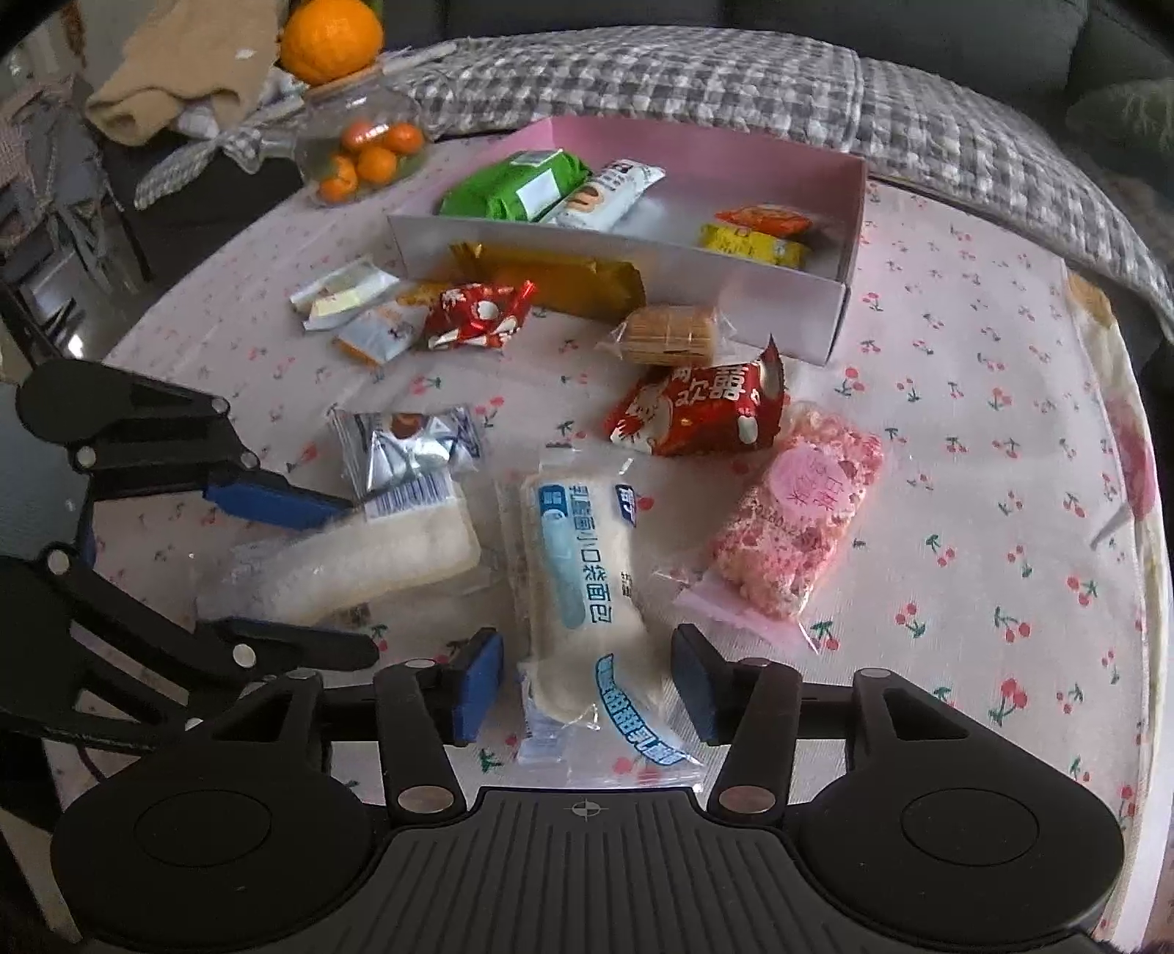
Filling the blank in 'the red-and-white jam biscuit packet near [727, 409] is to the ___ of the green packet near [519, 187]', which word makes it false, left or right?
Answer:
left
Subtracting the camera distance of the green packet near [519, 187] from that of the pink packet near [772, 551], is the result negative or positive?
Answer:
negative
